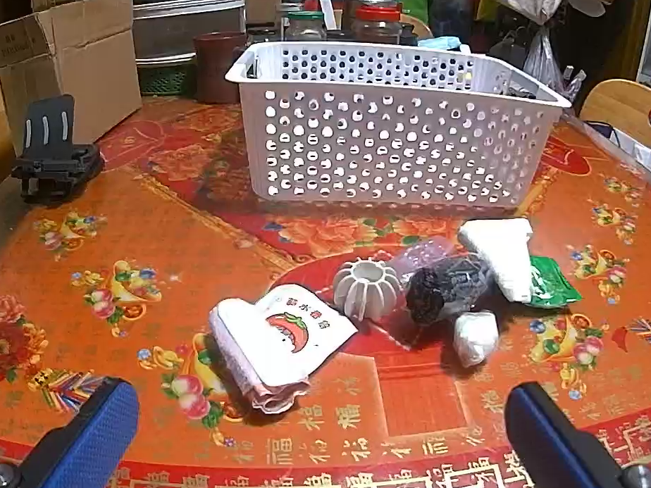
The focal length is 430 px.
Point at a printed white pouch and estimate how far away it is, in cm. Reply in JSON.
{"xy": [266, 353], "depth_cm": 23.0}
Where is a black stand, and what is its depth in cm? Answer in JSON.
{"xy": [54, 156], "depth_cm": 39.5}
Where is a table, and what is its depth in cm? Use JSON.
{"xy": [404, 486], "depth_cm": 19.6}
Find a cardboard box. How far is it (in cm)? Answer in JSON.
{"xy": [73, 57], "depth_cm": 43.8}
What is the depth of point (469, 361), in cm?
24.4
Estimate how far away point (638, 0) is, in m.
1.481
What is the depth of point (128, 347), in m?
0.261
